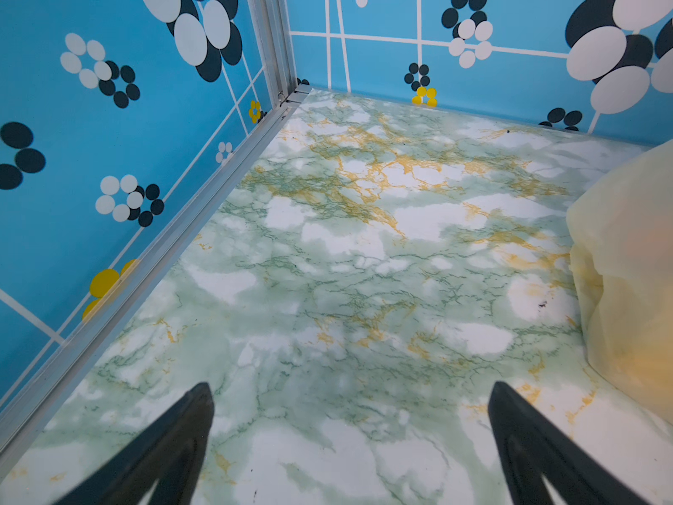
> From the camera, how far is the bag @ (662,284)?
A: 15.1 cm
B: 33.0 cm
A
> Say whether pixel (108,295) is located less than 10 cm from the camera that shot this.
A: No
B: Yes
A
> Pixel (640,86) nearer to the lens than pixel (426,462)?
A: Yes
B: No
B
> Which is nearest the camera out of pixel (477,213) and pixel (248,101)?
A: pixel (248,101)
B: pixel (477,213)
B
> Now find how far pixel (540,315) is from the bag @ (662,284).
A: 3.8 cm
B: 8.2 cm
B
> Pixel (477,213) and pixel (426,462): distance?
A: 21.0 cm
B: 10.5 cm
A
